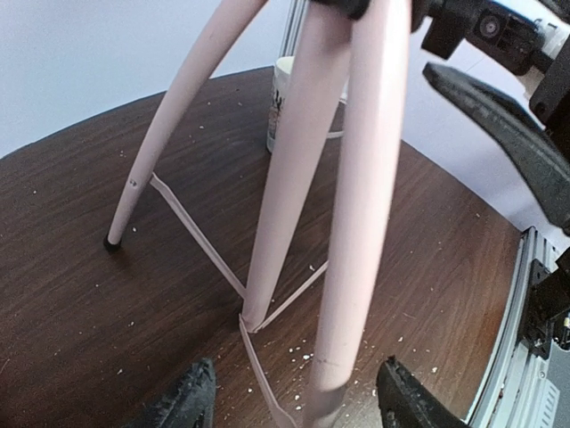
Input: Down or up in the image: which way moves the gripper away from the white mug near 283,64?
Output: Down
Input: i need to know: does the white mug near 283,64 go farther from the camera or closer to the camera when it's moved to the thin pink rod near 380,35?
Output: Closer
Input: In the camera frame, which vertical direction should the end effector take to avoid the thin pink rod near 380,35: down or up?
Output: Down
Input: Quick check: is the white mug near 283,64 on the right side of the gripper? Write 1 for yes and 0 for no.
Output: 0
Input: Getting the thin pink rod near 380,35 to the white mug near 283,64 means moving it which way on screen, right or left?
Output: Left
